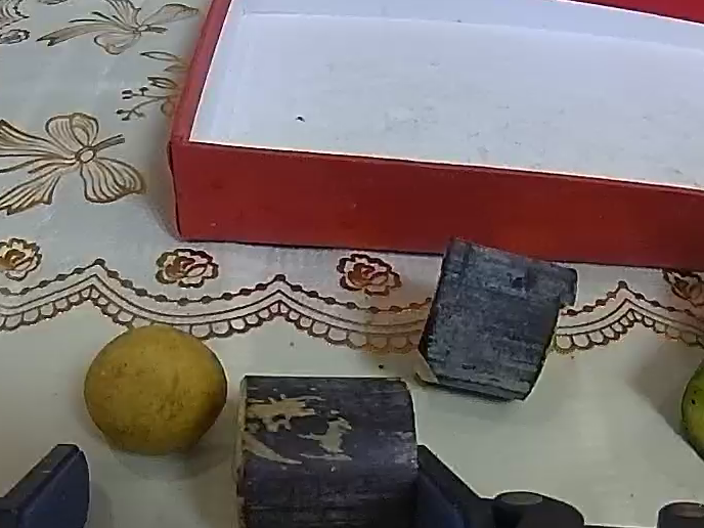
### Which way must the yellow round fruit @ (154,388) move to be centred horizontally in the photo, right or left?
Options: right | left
right

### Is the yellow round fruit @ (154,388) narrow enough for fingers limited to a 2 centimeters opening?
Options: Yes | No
No

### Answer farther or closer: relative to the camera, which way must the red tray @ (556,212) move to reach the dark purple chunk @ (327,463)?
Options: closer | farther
closer

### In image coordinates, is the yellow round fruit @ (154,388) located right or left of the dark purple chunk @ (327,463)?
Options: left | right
left

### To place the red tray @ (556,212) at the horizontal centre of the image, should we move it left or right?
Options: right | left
left

